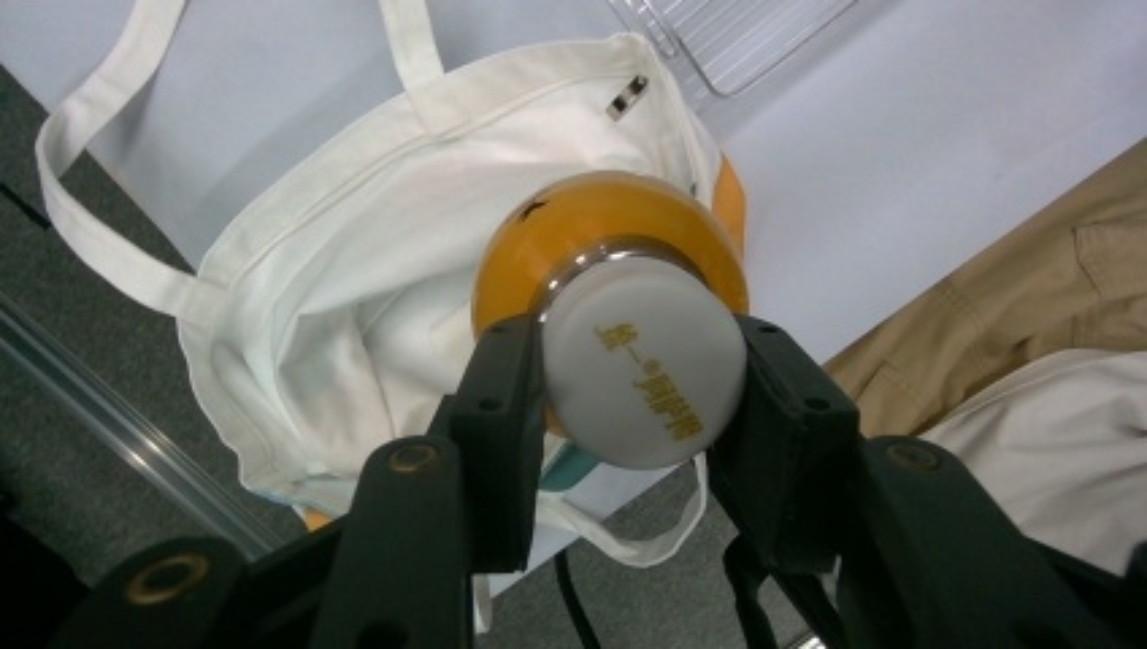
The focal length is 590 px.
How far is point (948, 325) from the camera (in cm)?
45.4
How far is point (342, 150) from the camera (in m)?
0.325
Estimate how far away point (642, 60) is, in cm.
28.8
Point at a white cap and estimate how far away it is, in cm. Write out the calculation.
Position in the image: (642, 344)
Endpoints: (645, 258), (645, 466)
Apparent span = 466 - 258 = 208 px
Real span ≈ 3.3 cm
Depth = focal length * real span / apparent span = 590 * 3.3 / 208 = 9.4 cm
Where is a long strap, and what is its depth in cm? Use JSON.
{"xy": [158, 285], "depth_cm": 30.5}
